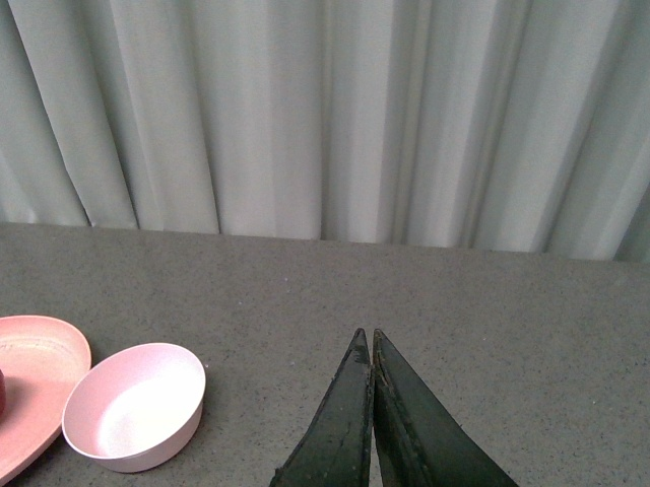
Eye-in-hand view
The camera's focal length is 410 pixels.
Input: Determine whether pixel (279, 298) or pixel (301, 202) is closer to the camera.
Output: Pixel (279, 298).
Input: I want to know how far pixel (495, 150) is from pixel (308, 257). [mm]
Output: 330 millimeters.
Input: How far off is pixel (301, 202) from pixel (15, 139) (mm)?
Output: 434 millimeters.
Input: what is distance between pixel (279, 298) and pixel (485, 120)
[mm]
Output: 382 millimeters.
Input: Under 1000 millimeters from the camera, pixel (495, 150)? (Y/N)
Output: Y.
